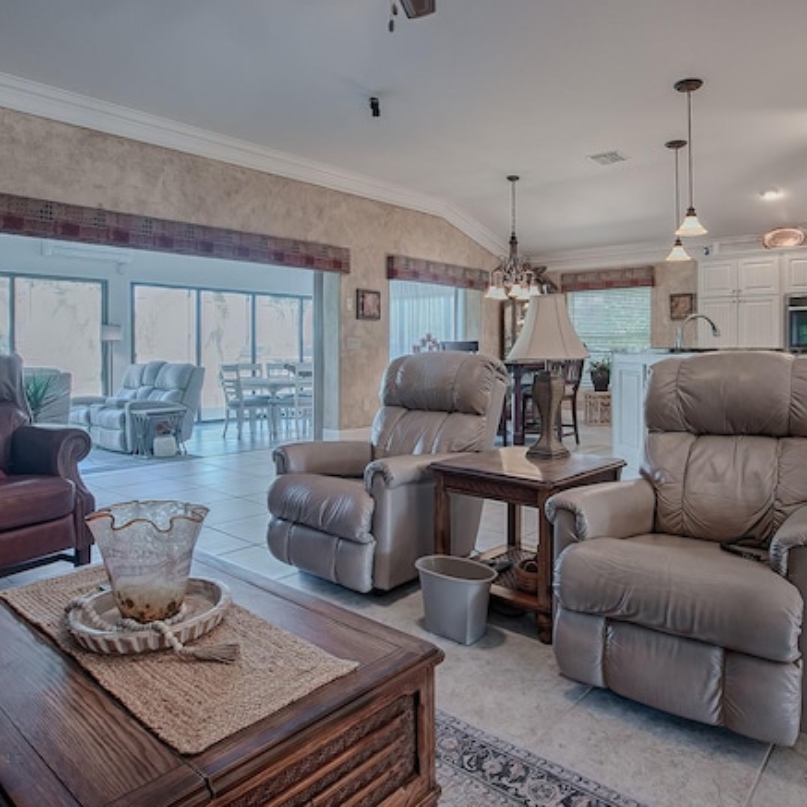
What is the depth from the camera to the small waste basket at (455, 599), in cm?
229.3
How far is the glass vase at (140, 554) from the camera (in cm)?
130.5
